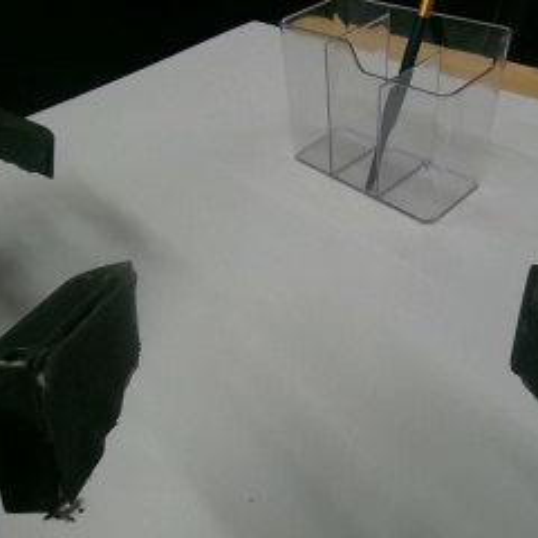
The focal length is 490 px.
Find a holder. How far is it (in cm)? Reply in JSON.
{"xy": [409, 119], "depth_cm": 26.8}
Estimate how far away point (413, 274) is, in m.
0.278
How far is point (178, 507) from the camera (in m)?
0.203
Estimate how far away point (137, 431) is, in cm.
23.0
